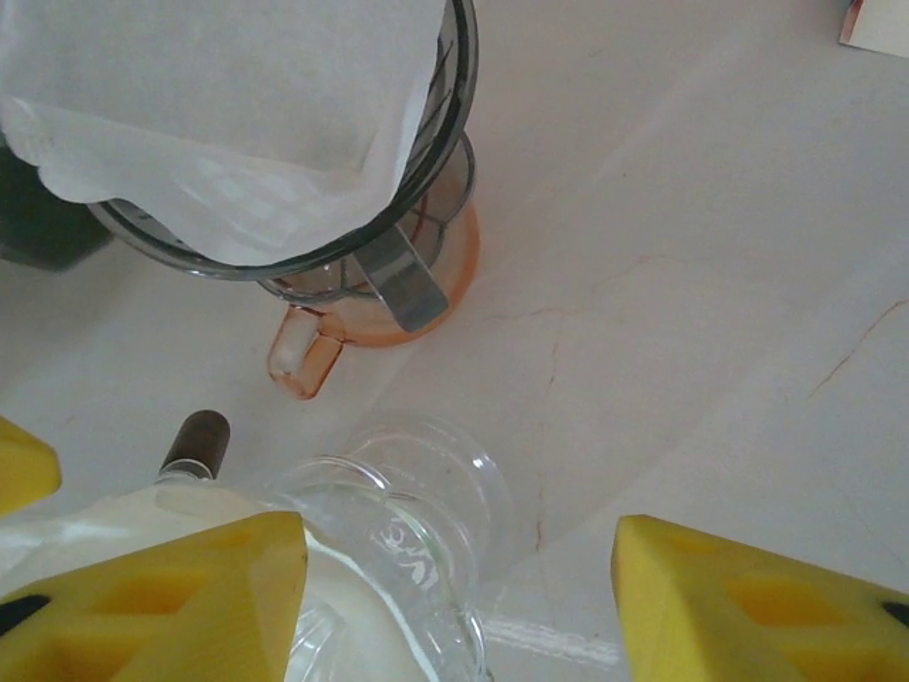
[INFO] gripper aim correction toward the smoke-grey dripper at 442,155: Left by 0.4 cm; up by 5.3 cm
[INFO] the smoke-grey dripper at 442,155 forward distance from tips along the gripper's axis: 6.4 cm
